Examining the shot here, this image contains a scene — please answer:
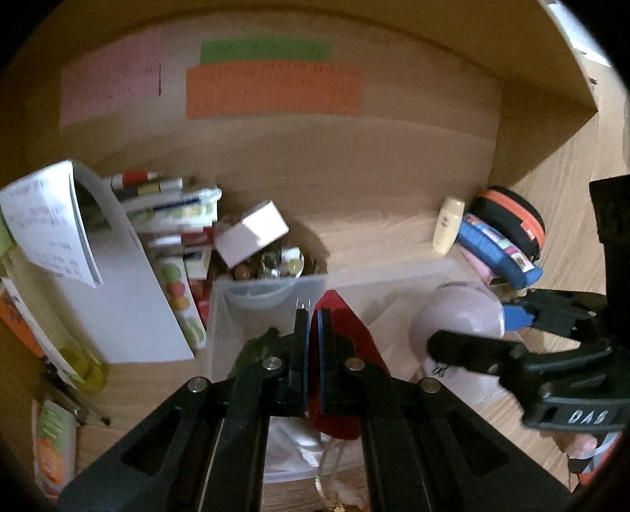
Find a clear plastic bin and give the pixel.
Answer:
[272, 288]

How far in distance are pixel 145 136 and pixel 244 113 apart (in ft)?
0.379

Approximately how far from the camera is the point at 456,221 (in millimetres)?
345

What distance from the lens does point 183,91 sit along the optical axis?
0.184 meters

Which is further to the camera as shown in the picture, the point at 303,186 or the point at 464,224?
the point at 464,224

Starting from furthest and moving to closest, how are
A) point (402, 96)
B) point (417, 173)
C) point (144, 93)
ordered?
point (417, 173)
point (402, 96)
point (144, 93)

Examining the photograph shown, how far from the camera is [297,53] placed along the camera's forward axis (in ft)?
0.650

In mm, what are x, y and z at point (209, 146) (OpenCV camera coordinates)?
(-117, -119, 230)

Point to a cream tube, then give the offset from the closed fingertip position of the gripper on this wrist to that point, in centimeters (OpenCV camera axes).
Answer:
(447, 225), offset (22.1, -8.4, 22.8)

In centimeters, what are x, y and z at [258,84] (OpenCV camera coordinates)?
(-6.1, -18.4, 20.9)

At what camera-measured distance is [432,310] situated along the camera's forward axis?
0.119m

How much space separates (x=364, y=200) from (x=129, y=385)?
1.239 feet

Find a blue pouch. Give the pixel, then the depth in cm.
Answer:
(496, 252), 29.9 cm

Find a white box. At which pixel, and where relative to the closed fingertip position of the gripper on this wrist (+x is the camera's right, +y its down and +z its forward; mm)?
[252, 232], offset (-60, -56, 97)

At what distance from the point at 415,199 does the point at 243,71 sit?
0.310 metres

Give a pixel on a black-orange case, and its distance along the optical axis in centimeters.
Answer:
[509, 215], 30.3 centimeters

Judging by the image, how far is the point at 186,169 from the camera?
233mm

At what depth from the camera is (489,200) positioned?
34.2 centimetres

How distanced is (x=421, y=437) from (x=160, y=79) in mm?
329

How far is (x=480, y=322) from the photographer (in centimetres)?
10.2

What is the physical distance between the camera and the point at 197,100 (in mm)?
196

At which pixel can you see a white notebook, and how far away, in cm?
[118, 299], 15.2 cm

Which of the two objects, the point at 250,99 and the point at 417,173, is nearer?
the point at 250,99
